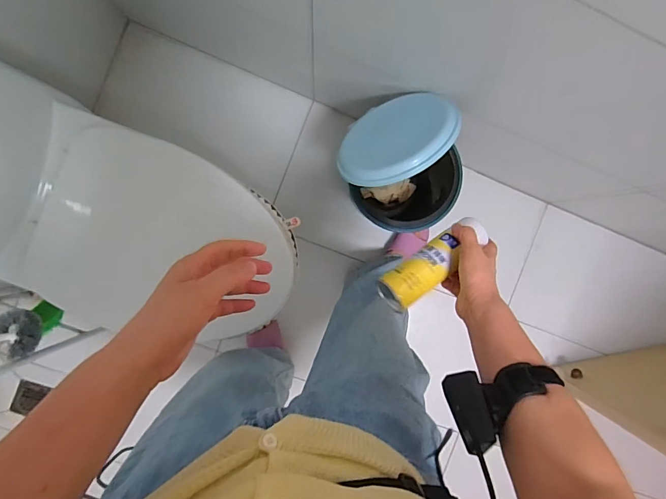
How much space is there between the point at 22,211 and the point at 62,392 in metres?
0.669

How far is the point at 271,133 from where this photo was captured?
121.9 cm

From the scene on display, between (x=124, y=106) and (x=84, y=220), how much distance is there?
544 millimetres

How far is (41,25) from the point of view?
0.891 metres

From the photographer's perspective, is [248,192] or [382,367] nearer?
[382,367]

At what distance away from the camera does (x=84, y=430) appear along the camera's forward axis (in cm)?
27.8

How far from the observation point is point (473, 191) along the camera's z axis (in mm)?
1346

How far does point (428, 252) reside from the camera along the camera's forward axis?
51.7 centimetres

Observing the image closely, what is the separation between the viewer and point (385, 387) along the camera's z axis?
0.499 m

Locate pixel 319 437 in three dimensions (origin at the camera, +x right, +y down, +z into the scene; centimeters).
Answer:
(-1.1, 16.3, 35.6)

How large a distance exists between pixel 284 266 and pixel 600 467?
0.608 m

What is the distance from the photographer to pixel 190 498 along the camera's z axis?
0.315 metres

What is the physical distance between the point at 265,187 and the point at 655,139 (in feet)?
3.631

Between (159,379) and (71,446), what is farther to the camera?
(159,379)

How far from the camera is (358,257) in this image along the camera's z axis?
1232mm

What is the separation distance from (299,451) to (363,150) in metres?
0.599

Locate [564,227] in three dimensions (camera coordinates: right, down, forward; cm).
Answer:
(73.8, -6.9, 123.9)

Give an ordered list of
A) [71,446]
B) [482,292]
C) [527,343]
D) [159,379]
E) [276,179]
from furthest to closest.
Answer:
[276,179] → [482,292] → [527,343] → [159,379] → [71,446]

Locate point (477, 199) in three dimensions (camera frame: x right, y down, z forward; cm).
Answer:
(49.5, -17.0, 135.3)

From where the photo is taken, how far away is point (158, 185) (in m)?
0.768

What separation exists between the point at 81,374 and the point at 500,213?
1286mm

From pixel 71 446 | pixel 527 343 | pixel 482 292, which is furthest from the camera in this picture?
pixel 482 292

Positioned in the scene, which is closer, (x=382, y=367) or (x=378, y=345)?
(x=382, y=367)
